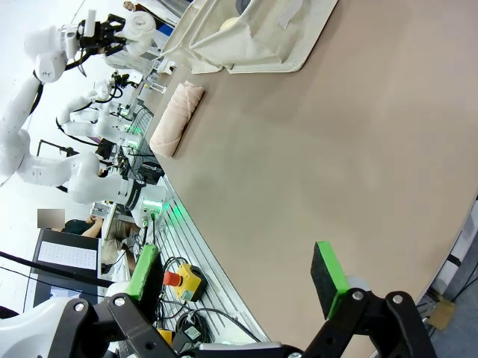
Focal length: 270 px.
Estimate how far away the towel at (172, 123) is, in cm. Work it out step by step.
Actual size ~ 21.3 cm
Edges: (158, 154), (192, 84)
Size in the image = sqrt((192 - 158)**2 + (154 - 84)**2) = 78 px
Distance from the camera = focal length * actual size / size in the image = 270 * 21.3 / 78 = 73.7 cm
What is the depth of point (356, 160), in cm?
26.9
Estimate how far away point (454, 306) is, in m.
0.227
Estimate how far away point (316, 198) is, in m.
0.299
